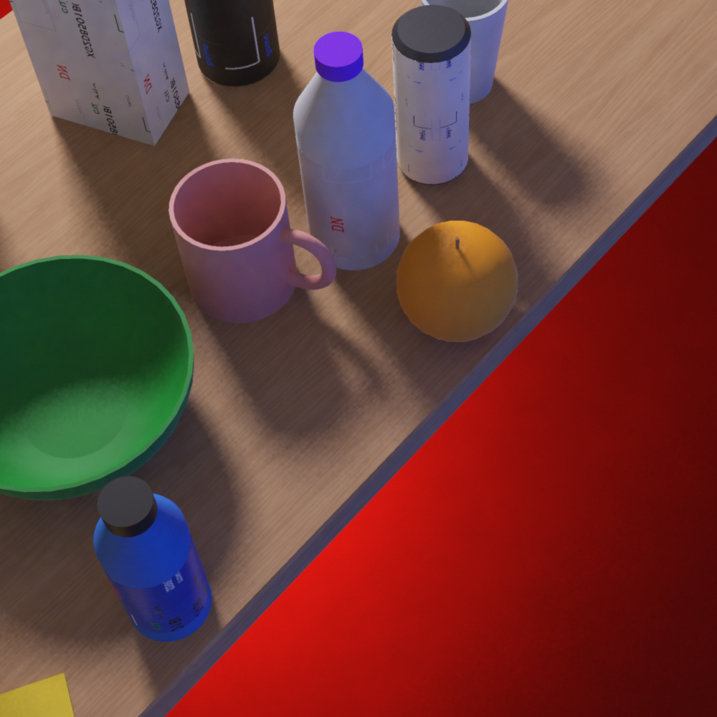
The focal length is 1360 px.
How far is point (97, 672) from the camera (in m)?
0.817
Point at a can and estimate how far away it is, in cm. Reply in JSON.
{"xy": [431, 92], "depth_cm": 91.7}
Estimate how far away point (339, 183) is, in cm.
88.6
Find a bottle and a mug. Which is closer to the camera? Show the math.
Bottle: pixel (150, 561), depth ≈ 73.9 cm
Mug: pixel (234, 219), depth ≈ 96.7 cm
Comparison: 73.9 < 96.7
Answer: bottle
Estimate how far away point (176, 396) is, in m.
0.887
